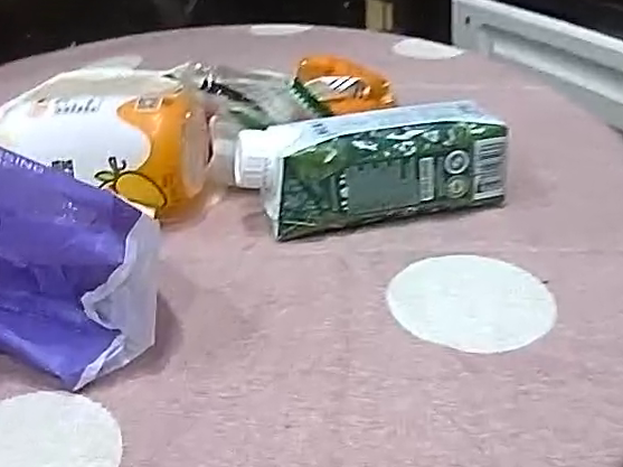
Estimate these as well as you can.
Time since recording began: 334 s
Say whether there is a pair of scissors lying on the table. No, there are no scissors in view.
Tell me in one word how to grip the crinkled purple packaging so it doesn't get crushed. Gently
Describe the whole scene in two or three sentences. Several packages lie on a round table covered with a pink cloth with white dots. A green carton with a white cap is on its side near an orange and white container, with a purple and white package at the left. Some clear crinkled plastic and a small orange package sit behind them.
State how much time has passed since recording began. 334 seconds
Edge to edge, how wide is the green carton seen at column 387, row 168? Roughly 56 mm
